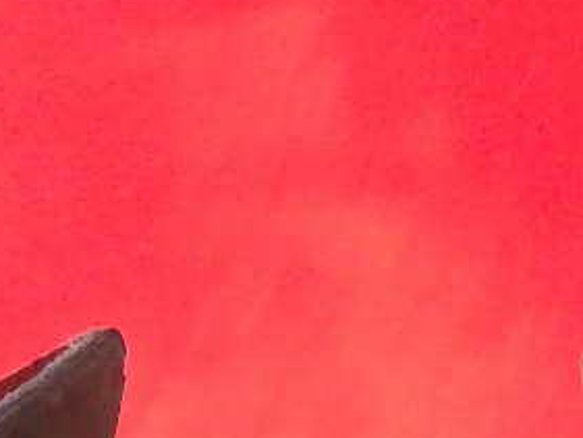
What's the camera's distance to the spot at (46, 152)?
Answer:
353 millimetres.
What's the camera's distance to the spot at (428, 339)?
Answer:
302 millimetres.
What's the camera's distance to the spot at (335, 281)?
Answer:
311 millimetres.
What's the camera's distance to the spot at (316, 67)?
Answer:
286 millimetres.
What's the camera's distance to the spot at (480, 283)?
Answer:
286 millimetres.
What's the camera's distance to the spot at (274, 432)?
Answer:
351 millimetres.
what's the real distance the spot at (316, 67) to the spot at (428, 339)
Answer:
108 millimetres.
